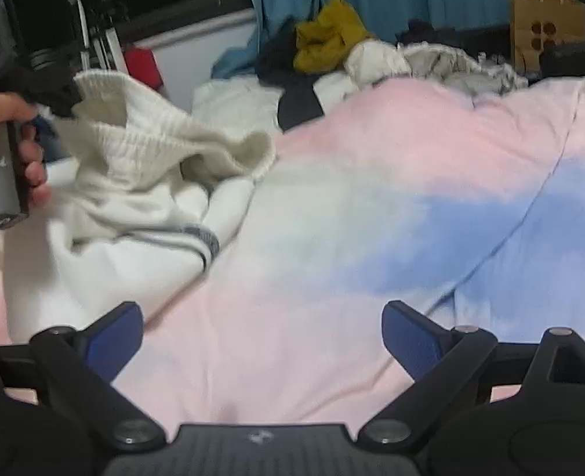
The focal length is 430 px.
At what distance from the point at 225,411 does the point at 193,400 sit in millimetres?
24

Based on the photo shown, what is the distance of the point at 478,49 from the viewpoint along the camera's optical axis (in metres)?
1.430

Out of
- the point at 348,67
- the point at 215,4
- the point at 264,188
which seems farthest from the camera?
the point at 215,4

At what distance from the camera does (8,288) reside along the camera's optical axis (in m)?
0.288

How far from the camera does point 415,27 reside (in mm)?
1200

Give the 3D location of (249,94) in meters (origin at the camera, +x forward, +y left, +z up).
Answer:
(1.161, 0.118, 0.400)

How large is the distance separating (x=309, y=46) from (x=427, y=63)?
1.158ft

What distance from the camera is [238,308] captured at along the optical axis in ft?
1.069

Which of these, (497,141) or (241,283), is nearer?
(241,283)

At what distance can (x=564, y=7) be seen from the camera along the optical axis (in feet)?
3.717

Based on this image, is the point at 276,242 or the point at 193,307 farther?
the point at 276,242

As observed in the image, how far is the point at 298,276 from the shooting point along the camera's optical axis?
0.342 m

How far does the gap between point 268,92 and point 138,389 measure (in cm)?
104.3

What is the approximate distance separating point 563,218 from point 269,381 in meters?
0.279

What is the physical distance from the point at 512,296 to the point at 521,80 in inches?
48.47

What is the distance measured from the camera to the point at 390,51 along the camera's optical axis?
1.025 metres

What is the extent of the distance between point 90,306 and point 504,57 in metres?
1.698

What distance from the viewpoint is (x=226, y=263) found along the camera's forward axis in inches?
14.87

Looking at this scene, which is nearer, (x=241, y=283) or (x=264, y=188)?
(x=241, y=283)

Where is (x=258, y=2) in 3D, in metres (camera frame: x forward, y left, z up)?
(1.253, 0.103, 0.762)

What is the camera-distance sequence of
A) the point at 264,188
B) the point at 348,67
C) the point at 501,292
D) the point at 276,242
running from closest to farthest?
the point at 501,292
the point at 276,242
the point at 264,188
the point at 348,67

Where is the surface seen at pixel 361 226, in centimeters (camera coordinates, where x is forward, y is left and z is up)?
(37.4, -6.0, 1.0)

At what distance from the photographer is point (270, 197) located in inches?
17.85
